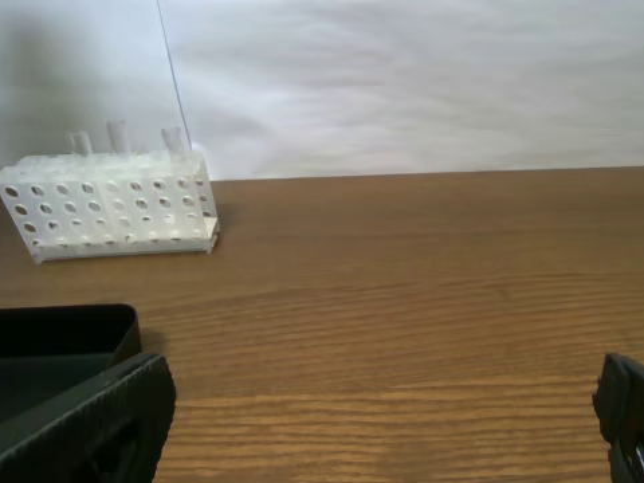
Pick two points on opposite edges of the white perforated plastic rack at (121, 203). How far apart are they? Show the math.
Physical size: about 18.9 cm
Edge pixels: (1, 197), (210, 184)
Apparent size = sqrt((210 - 1)^2 + (197 - 184)^2) = 209 px
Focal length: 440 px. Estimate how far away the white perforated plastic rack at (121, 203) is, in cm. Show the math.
Depth = focal length * physical size / apparent size = 440 * 18.9 / 209 = 39.8 cm
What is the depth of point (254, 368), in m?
0.33
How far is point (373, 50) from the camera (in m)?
0.54
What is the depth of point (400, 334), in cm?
35.5
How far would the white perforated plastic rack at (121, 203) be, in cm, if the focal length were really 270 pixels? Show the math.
Depth = focal length * physical size / apparent size = 270 * 18.9 / 209 = 24.4 cm
